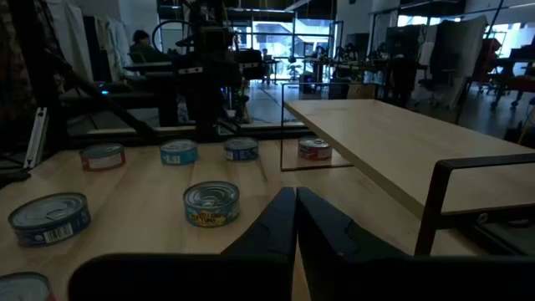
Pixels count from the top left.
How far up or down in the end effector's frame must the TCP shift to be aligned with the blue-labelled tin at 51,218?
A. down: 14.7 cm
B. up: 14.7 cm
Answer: A
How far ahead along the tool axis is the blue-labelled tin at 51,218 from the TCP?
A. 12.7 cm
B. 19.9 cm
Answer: B
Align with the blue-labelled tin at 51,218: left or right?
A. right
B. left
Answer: B
